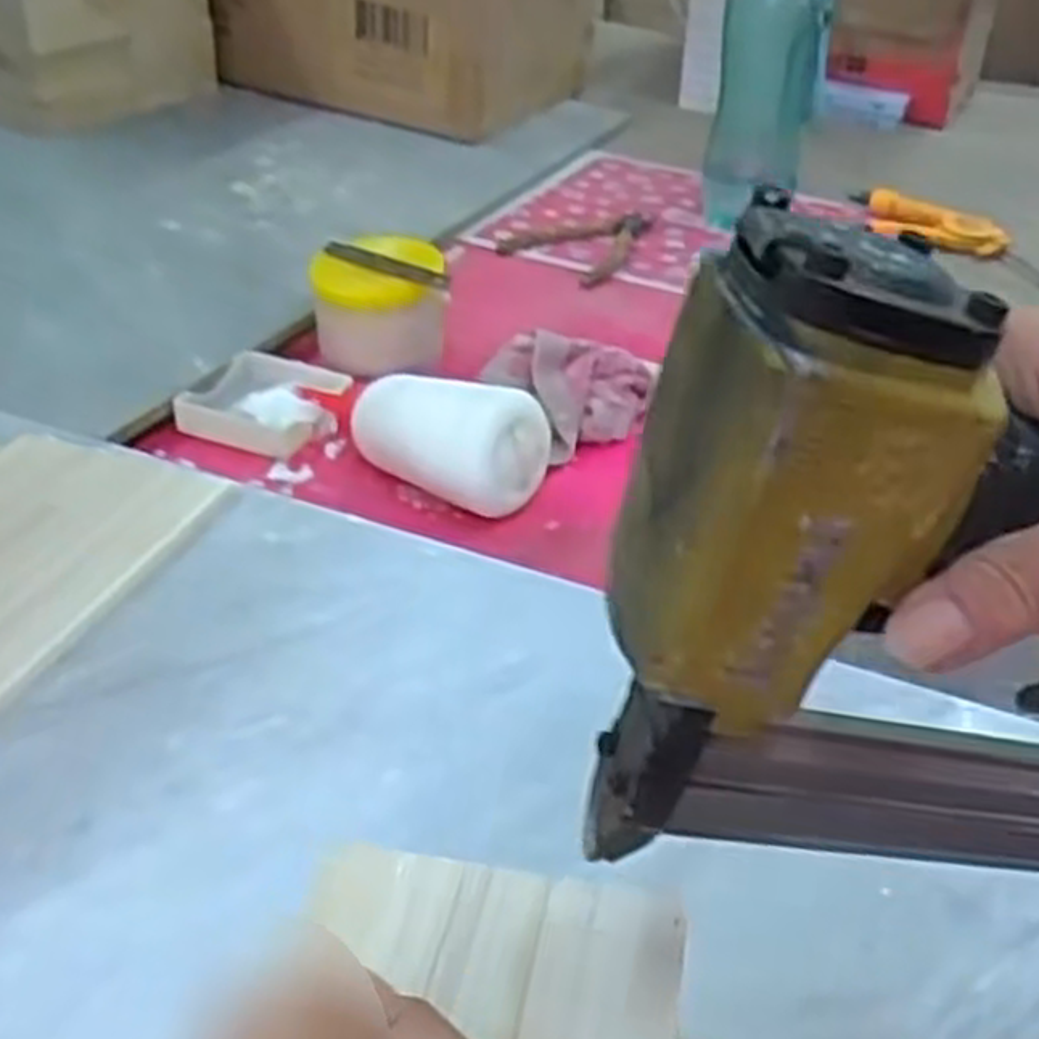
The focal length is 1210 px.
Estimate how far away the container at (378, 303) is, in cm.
75.7
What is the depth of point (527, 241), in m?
0.963
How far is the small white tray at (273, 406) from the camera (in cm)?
68.9
